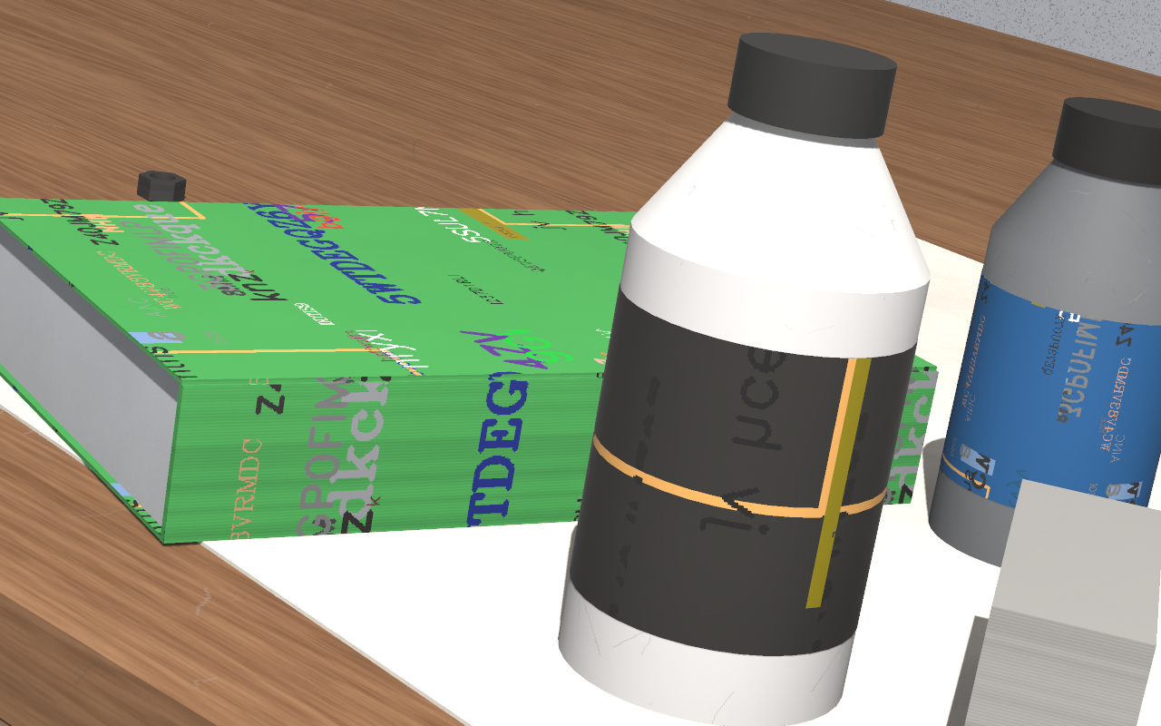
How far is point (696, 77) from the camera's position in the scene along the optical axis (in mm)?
1171

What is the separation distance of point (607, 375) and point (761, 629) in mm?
57

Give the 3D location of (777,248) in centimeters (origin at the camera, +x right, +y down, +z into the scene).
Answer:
(3.6, -2.1, 46.3)

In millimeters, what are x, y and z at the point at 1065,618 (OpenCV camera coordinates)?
(86, 45, 452)

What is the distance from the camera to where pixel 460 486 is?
0.561 meters

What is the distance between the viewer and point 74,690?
1.590ft

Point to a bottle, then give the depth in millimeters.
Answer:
(751, 403), 468 millimeters

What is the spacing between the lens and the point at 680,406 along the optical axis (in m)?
0.473

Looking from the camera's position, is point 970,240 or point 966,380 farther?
point 970,240

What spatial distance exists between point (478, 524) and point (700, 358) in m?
0.114

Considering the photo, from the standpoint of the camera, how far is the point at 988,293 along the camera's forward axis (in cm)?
59.6

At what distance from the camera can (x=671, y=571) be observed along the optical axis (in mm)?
480

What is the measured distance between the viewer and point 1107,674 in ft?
1.475

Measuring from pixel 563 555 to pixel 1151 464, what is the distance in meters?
0.145

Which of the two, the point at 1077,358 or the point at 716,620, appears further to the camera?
the point at 1077,358

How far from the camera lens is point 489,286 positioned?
24.64 inches

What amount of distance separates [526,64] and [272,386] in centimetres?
61.9

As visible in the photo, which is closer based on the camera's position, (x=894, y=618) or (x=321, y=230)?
(x=894, y=618)
